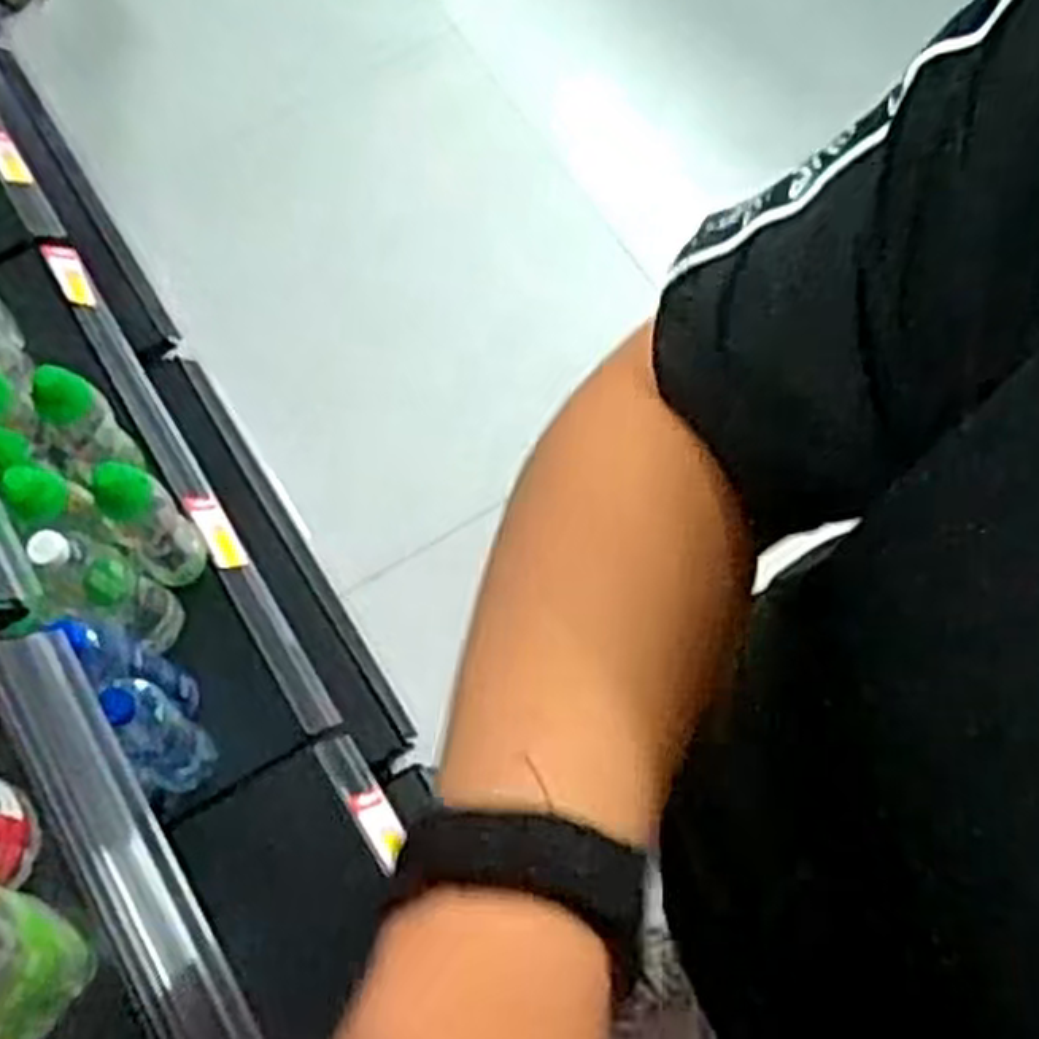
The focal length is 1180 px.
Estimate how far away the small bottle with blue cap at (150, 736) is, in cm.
105.2
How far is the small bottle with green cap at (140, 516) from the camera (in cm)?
114.2
